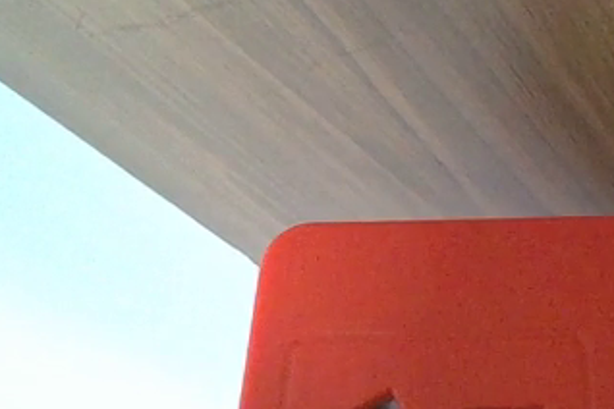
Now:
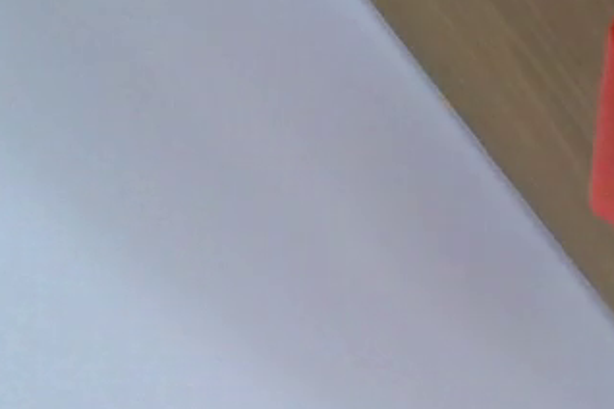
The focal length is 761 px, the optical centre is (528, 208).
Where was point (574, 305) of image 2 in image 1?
hidden
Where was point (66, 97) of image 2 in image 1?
out of view
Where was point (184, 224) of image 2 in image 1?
out of view
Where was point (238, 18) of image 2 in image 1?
out of view
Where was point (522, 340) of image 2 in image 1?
out of view
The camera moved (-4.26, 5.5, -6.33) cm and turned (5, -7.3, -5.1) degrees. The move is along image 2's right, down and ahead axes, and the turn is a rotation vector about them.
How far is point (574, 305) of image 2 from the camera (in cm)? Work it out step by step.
Match in image 1: hidden, so can't triangulate
Estimated depth: about 38.5 cm
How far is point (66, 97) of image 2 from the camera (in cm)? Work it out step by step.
Match in image 1: out of view, so can't triangulate
Estimated depth: about 23.3 cm
